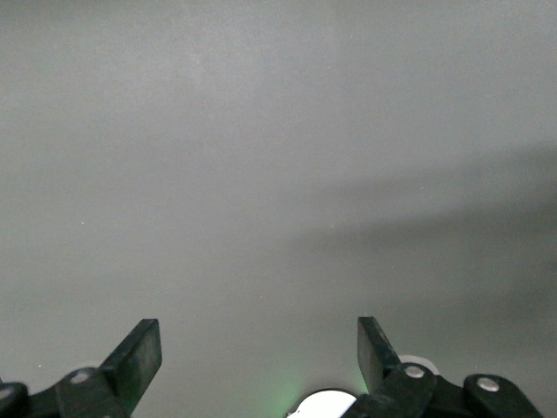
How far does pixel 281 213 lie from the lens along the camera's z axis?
1.889 ft

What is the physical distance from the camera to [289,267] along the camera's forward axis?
0.603 meters

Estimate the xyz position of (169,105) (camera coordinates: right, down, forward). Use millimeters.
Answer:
(-171, -161, 535)

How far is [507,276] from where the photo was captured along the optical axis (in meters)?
0.585

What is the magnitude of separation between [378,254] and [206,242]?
29.9 cm

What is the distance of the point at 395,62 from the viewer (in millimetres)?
500

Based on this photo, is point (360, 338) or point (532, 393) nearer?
point (360, 338)

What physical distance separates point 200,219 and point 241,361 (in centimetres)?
29.8

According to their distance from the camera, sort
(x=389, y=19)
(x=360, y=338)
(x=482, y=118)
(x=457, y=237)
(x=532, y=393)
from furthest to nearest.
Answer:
(x=532, y=393) > (x=457, y=237) > (x=482, y=118) > (x=389, y=19) > (x=360, y=338)

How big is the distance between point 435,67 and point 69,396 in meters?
0.561

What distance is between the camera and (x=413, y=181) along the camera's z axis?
0.548 metres

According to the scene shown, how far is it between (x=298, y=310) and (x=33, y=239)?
497 millimetres

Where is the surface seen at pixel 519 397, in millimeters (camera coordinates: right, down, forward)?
(66, 51, 92)

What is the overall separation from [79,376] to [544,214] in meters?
0.670

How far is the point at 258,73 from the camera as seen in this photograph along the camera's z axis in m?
0.515

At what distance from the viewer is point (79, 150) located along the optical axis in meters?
0.564

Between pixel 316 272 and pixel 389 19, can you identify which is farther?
pixel 316 272

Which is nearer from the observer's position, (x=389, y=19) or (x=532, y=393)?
(x=389, y=19)

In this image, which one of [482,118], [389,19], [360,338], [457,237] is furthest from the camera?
[457,237]

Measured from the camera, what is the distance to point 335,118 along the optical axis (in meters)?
0.528

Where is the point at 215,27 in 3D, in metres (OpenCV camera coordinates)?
(-0.092, -0.265, 0.500)

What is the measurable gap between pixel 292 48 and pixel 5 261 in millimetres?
633

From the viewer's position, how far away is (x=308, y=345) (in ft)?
2.122
